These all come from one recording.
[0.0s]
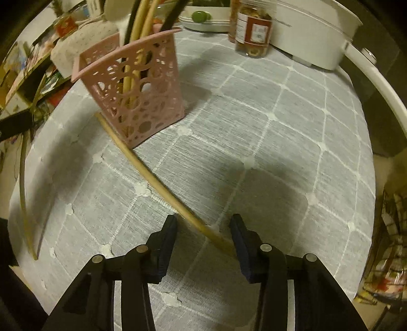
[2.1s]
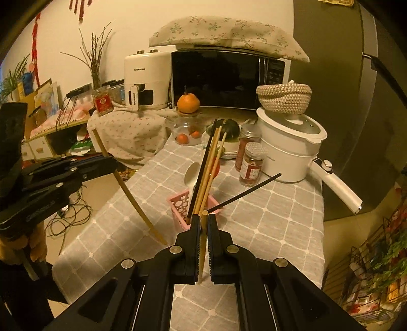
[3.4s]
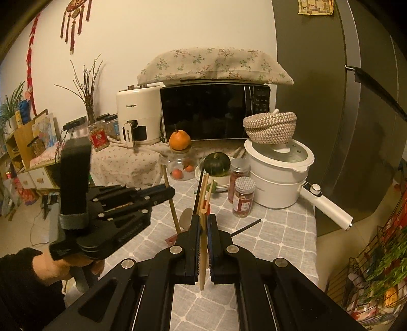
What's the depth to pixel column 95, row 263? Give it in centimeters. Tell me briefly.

It's roughly 14.2 centimetres from the lens.

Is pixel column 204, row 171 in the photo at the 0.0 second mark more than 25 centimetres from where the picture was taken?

No.

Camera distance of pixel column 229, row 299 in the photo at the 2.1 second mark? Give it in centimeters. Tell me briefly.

It's about 22.5 centimetres away.

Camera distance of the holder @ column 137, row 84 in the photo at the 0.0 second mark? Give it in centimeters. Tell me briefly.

8.9 centimetres.

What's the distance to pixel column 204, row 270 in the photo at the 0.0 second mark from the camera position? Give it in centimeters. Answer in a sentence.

Pixel column 204, row 270 in the photo at the 0.0 second mark sits about 10.9 centimetres away.

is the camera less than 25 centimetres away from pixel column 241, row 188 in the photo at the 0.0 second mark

Yes.

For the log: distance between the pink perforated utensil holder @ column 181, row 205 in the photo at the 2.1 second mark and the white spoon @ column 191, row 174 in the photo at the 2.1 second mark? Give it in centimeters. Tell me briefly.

approx 6.6 centimetres

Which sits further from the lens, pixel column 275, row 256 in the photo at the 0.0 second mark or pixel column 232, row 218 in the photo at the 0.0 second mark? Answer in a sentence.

That's pixel column 232, row 218 in the photo at the 0.0 second mark.

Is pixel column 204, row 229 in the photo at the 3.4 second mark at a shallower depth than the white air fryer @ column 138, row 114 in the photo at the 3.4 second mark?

Yes.

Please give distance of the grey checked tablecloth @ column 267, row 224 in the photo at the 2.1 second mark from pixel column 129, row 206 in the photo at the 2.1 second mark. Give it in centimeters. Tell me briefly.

Straight line: 35.8 centimetres.

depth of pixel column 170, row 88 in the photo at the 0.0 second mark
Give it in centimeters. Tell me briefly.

11.2 centimetres or so.

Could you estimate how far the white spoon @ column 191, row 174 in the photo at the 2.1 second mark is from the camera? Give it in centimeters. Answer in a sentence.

The white spoon @ column 191, row 174 in the photo at the 2.1 second mark sits about 28.7 centimetres away.

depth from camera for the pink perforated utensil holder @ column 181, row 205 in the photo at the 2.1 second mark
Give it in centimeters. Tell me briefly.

It's about 30.6 centimetres away.

